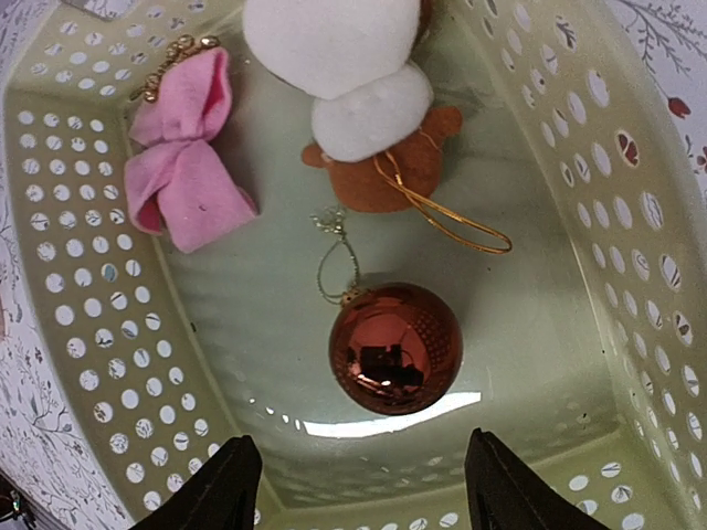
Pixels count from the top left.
If the column index for the red ball were accidentally copied from the pink bow, would it be too large or too small, with columns numbered left to right?
Answer:
Too small.
If the red ball is dragged toward the pink bow, which side of the red ball leads, right or left?
Answer:
Left.
Sweeping upward from the bottom border of the picture, would the pink bow be reached after the red ball?
Answer:
Yes.
Printing this photo line by line beginning at the top, would the pink bow start printing earlier than the red ball?
Answer:
Yes.
